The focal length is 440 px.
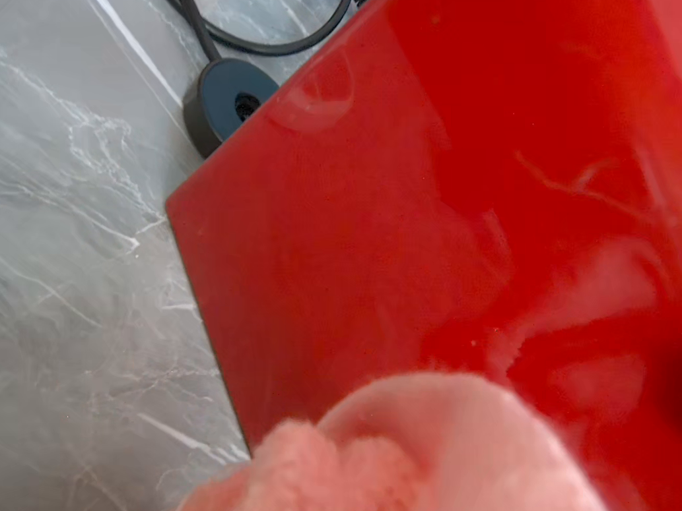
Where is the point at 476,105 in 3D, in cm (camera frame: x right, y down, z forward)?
(3.5, -3.7, 11.6)

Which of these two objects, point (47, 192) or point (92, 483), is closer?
point (92, 483)

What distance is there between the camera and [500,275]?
0.402ft

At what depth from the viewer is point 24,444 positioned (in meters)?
0.145

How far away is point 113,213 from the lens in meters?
0.187

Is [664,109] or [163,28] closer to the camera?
[664,109]

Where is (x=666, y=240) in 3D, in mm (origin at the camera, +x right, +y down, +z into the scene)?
(71, -3, 97)

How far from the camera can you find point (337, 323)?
0.156 metres

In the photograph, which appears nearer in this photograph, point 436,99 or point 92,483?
point 436,99

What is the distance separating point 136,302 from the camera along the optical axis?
182 mm

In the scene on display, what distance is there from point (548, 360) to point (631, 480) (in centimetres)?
3.1

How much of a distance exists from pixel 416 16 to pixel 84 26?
16.7 cm

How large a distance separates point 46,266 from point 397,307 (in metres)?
0.130

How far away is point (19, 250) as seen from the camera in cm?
16.1

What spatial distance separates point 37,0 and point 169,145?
0.076 metres

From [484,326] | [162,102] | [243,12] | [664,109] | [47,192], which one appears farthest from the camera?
[243,12]

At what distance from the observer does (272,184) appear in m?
0.165

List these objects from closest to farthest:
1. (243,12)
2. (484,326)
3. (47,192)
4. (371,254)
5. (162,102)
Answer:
1. (484,326)
2. (371,254)
3. (47,192)
4. (162,102)
5. (243,12)

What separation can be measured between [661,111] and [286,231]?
0.375 feet

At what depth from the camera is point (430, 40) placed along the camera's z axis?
0.397 ft

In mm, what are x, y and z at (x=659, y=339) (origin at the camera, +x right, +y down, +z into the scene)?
(71, 18, 99)

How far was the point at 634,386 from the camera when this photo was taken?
0.333ft

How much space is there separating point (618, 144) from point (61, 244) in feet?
0.605
